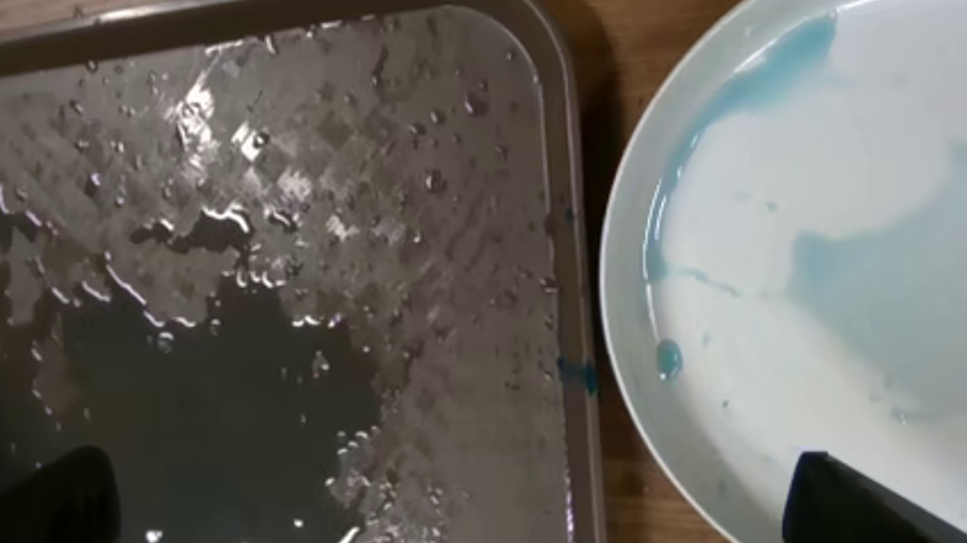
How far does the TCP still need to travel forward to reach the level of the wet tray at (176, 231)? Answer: Approximately 19 centimetres.
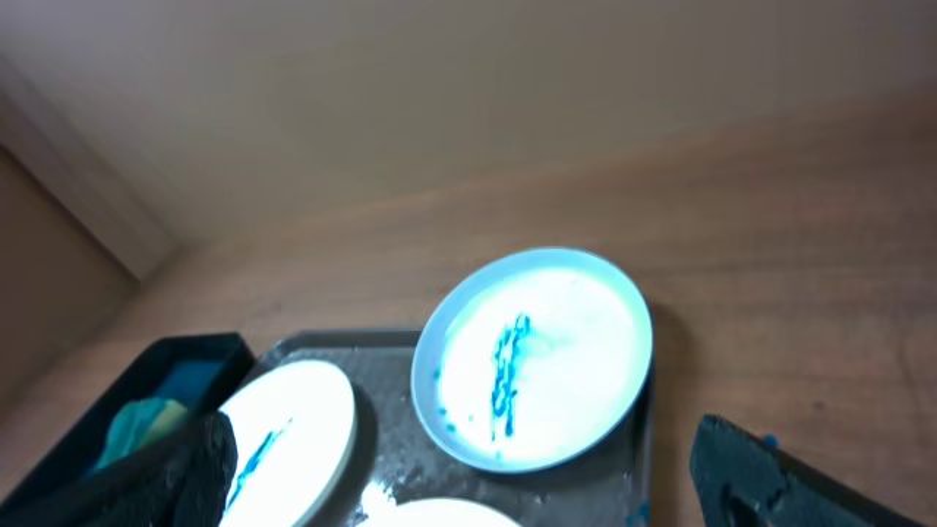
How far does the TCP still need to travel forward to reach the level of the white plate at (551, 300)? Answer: Approximately 27 centimetres.
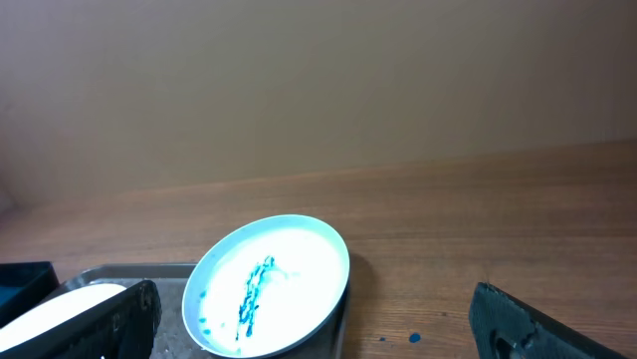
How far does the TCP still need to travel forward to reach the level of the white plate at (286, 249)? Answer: Approximately 25 centimetres.
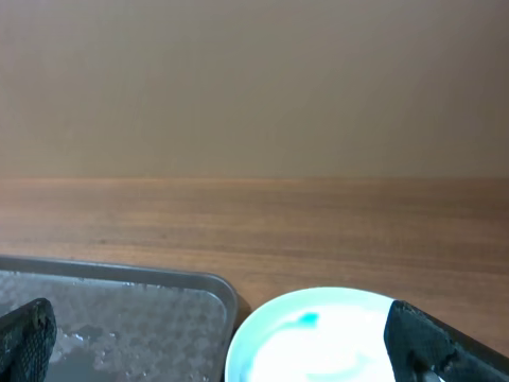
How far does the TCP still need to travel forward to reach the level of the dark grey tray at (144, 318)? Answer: Approximately 18 centimetres.
